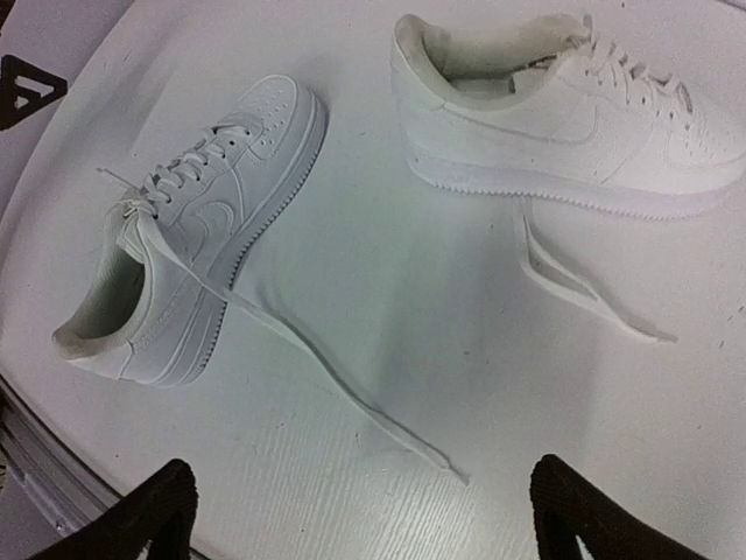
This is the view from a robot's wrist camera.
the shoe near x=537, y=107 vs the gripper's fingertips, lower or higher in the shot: higher
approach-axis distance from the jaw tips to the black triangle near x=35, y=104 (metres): 0.245
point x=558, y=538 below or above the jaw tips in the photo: below
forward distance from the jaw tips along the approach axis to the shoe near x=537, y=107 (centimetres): 15.1
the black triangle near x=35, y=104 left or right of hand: left
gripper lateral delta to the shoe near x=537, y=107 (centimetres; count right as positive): 9.2
